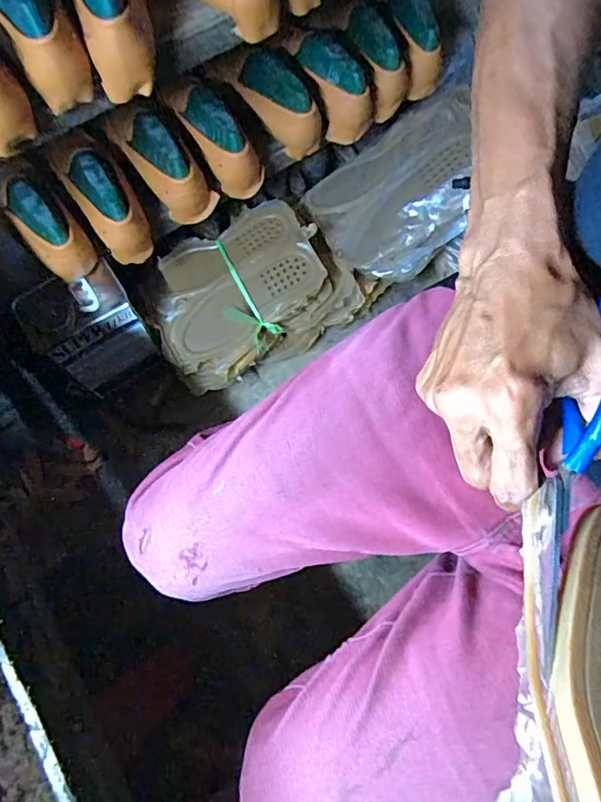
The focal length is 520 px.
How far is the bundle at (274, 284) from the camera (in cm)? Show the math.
Edge pixels: (165, 355), (344, 264)
Actual size: about 35.8 cm
Size in pixels = sqrt((344 - 165)^2 + (355 - 264)^2) = 201 px
Distance from the camera = focal length * actual size / size in pixels = 520 * 35.8 / 201 = 92.6 cm
